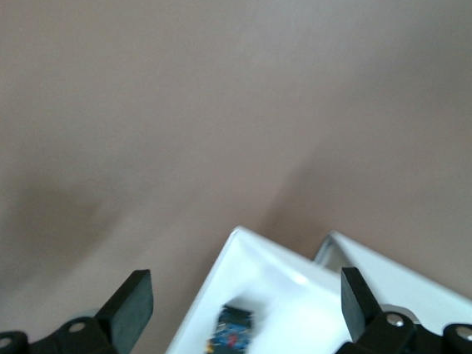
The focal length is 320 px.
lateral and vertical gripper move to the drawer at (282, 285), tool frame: right by 2.7 centimeters, then down by 8.8 centimeters
